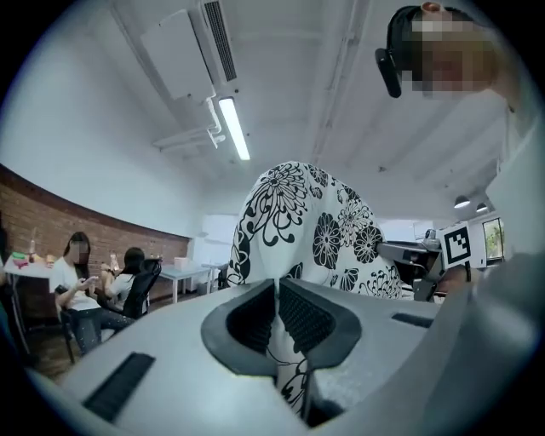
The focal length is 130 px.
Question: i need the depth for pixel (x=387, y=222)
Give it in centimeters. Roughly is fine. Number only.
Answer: 275

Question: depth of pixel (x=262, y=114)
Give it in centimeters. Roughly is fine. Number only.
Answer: 192

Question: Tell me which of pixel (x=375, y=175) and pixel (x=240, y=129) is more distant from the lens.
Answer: pixel (x=375, y=175)

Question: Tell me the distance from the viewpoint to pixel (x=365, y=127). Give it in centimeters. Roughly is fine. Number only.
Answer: 206

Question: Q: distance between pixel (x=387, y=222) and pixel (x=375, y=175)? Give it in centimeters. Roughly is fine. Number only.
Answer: 136

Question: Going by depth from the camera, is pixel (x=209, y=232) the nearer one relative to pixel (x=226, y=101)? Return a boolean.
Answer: False

